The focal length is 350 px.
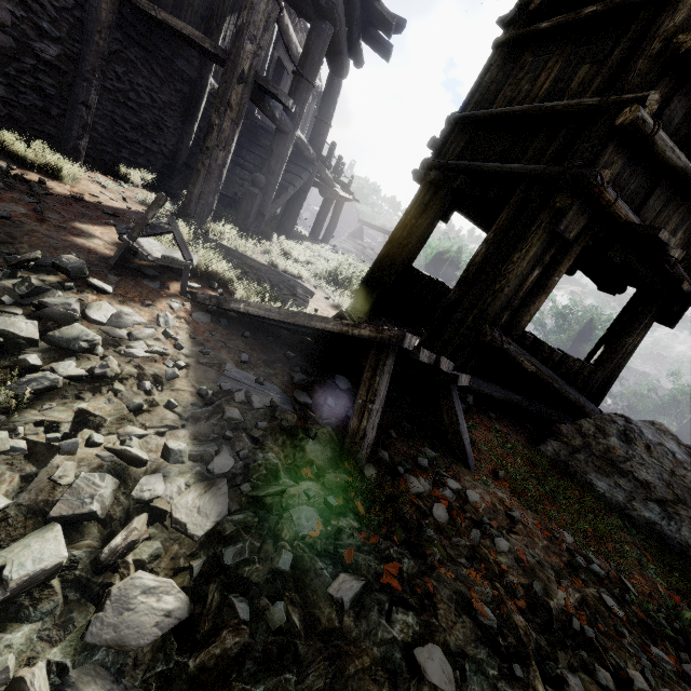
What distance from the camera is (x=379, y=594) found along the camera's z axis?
1.56 m

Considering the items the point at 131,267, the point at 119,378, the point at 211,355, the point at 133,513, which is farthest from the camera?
the point at 131,267

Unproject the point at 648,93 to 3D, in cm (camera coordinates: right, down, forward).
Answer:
(318, -265, 363)

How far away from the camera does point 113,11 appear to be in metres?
4.93

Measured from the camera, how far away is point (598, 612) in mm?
2062

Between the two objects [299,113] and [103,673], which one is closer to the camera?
[103,673]

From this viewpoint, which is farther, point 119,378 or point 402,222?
point 402,222

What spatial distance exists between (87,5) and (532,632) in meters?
8.07

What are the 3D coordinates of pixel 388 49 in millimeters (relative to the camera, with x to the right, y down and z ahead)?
(957, -6651, 7754)

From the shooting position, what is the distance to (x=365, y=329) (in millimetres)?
2209

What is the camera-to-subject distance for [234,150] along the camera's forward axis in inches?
361

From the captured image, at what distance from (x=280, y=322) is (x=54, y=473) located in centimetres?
180

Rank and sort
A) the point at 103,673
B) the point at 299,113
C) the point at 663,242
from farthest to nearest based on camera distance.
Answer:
the point at 299,113, the point at 663,242, the point at 103,673

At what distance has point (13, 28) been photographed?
403 centimetres

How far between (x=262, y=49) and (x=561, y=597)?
6.77 metres

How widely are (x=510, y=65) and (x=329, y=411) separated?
675 cm

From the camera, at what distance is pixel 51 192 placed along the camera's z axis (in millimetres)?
3682

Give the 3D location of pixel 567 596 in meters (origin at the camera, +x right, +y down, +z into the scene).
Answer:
(1.30, 1.48, 2.03)

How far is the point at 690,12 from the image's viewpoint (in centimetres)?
362

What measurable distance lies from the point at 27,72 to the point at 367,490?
253 inches

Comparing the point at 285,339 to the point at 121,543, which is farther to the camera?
the point at 285,339

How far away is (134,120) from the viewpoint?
6.17 m

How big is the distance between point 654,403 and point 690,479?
34.4 m
